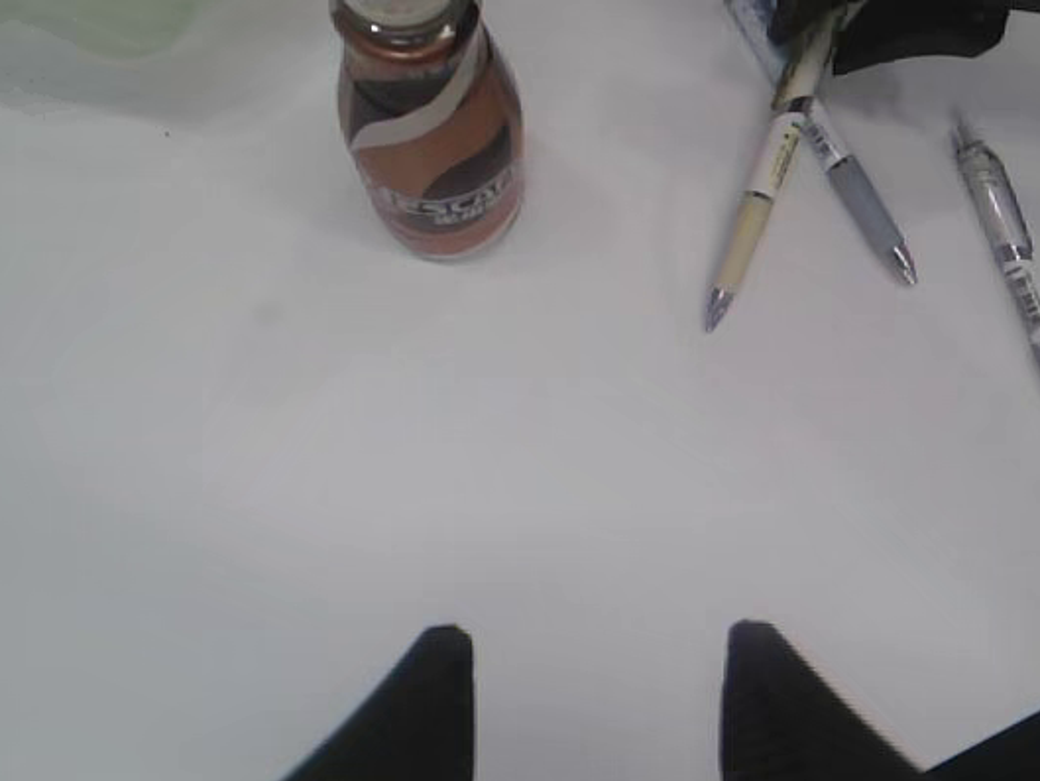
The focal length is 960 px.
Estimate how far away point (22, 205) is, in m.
0.372
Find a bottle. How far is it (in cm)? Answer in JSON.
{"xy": [429, 97], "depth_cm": 26.6}
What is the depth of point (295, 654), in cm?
35.8
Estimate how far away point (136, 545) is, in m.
0.359
